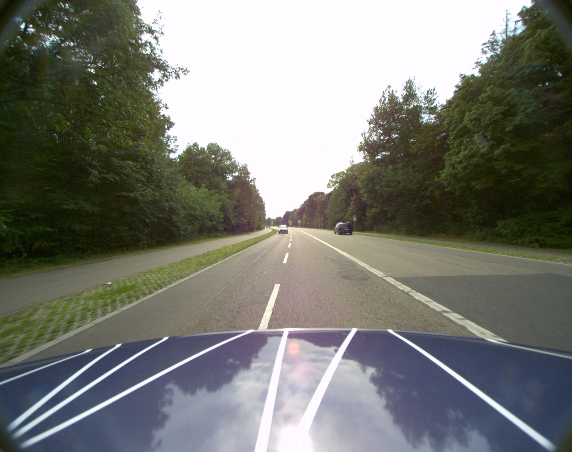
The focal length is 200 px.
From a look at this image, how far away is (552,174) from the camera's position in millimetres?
10385

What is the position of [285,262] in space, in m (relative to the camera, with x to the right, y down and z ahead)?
(-0.07, 1.54, 9.12)

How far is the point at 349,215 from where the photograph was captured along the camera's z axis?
149 ft

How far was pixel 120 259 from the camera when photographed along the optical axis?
10.6 meters

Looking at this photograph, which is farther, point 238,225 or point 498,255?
point 238,225

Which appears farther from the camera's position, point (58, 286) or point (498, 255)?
point (498, 255)

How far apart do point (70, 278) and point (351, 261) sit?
411 inches

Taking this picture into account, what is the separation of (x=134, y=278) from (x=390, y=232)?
31.0 meters

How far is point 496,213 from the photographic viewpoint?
1758 centimetres

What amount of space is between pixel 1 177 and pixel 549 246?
2873 cm

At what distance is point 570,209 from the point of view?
10988mm

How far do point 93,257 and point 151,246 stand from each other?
373 centimetres

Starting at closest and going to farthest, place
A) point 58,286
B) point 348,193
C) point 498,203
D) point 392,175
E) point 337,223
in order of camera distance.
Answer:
point 58,286 → point 498,203 → point 392,175 → point 348,193 → point 337,223

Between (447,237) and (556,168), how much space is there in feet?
31.8

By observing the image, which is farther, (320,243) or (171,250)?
(320,243)

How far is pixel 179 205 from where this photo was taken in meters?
17.7

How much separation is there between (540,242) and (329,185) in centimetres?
5386

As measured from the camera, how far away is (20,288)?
5.86m

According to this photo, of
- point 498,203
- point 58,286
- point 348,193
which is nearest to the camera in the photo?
point 58,286

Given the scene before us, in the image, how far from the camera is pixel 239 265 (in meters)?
8.88

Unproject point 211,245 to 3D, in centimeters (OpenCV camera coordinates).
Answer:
(-662, 151, 1759)

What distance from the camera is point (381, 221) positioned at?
3590cm

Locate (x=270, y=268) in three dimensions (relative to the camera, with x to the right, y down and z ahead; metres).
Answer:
(-0.69, 1.61, 8.04)
